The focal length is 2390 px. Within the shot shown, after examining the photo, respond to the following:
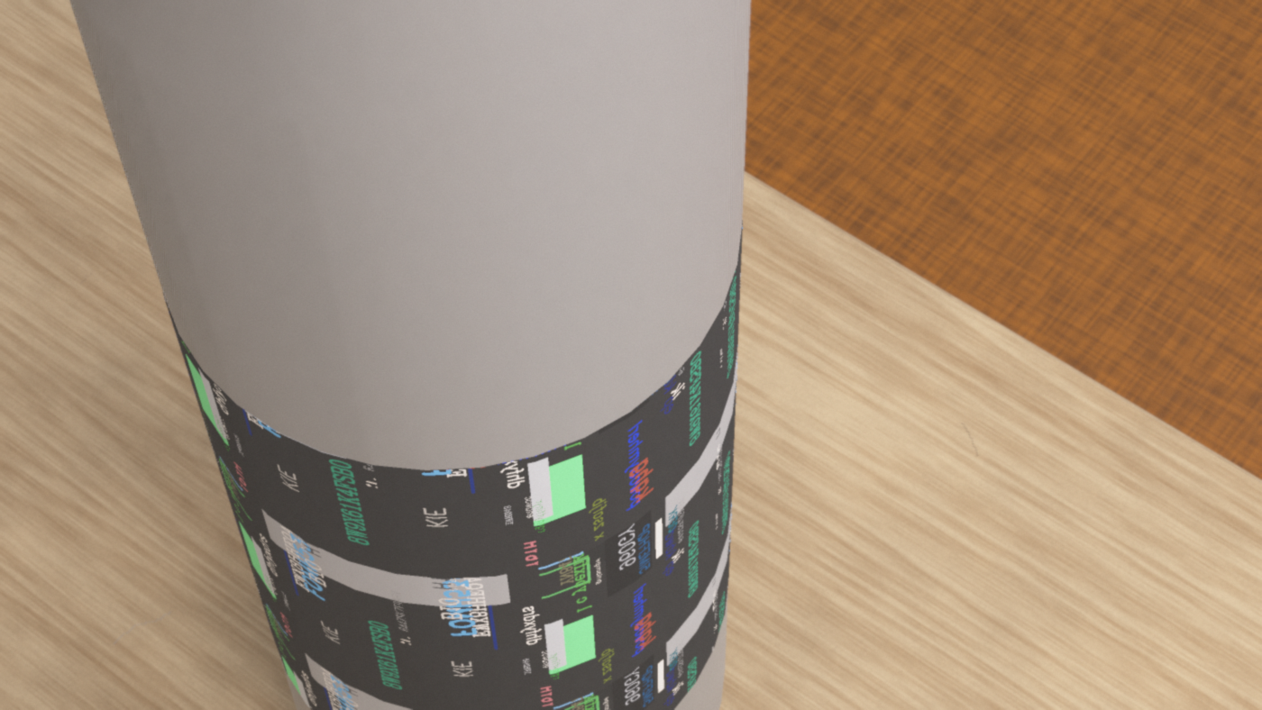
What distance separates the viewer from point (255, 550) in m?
0.40

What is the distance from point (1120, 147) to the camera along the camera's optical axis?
1.32 m

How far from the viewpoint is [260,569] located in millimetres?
403

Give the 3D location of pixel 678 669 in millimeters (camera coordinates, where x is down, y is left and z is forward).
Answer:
(57, -8, 429)

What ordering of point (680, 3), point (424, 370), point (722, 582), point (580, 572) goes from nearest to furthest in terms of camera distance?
1. point (680, 3)
2. point (424, 370)
3. point (580, 572)
4. point (722, 582)

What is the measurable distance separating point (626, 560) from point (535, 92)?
12.2cm

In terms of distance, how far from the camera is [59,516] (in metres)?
0.51

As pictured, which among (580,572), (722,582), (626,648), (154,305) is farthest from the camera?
(154,305)

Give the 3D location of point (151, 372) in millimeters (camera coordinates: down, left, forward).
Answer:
(4, 106, 531)

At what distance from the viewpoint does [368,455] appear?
335 millimetres

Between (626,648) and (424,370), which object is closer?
(424,370)

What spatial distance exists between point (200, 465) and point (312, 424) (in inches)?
7.54

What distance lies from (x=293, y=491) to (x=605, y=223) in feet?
0.27

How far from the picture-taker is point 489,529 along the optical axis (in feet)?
1.16

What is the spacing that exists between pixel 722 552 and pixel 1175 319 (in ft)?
2.89

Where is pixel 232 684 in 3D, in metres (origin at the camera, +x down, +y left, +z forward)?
(0.067, 0.082, 0.489)

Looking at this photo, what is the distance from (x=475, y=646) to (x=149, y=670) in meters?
0.13

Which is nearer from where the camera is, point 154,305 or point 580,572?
point 580,572

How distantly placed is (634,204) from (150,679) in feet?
0.75

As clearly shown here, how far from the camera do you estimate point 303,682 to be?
43.2 centimetres

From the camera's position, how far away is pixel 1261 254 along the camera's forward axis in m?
1.28

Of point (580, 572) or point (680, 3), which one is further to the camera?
point (580, 572)

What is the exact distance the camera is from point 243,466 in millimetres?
363
